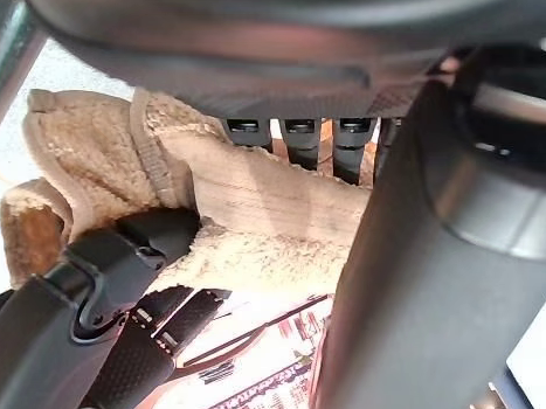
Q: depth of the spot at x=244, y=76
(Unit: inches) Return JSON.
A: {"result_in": 2.8}
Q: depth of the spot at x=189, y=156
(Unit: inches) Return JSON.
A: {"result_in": 5.0}
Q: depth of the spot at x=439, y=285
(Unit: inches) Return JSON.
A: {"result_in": 2.2}
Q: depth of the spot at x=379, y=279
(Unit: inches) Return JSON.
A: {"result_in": 2.5}
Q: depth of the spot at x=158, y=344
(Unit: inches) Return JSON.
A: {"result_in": 8.0}
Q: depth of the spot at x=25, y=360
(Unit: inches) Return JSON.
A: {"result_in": 5.0}
